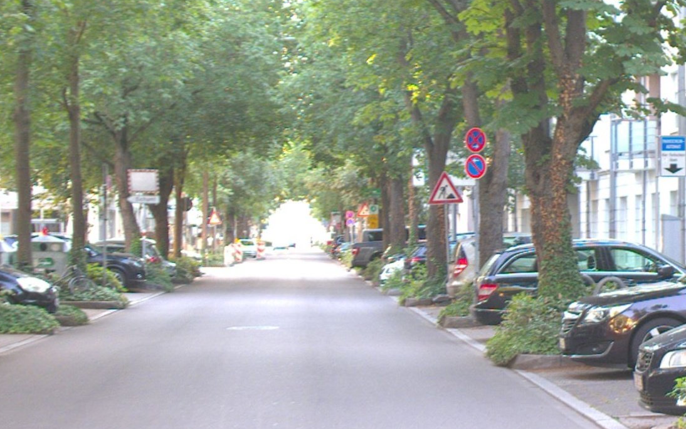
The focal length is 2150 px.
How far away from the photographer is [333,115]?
2823 inches

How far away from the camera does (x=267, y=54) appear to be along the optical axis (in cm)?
6473

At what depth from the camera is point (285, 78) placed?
71.4 m

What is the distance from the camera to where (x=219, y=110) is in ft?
245

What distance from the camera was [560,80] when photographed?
2647 centimetres

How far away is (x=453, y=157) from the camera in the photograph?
49252 mm

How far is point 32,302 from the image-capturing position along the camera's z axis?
118 ft

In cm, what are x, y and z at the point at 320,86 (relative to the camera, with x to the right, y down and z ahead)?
(-62, -360, 6126)

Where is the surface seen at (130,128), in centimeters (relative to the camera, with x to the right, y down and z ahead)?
(-647, -260, 6578)

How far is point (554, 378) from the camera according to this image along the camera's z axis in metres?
23.4

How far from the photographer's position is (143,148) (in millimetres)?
66246
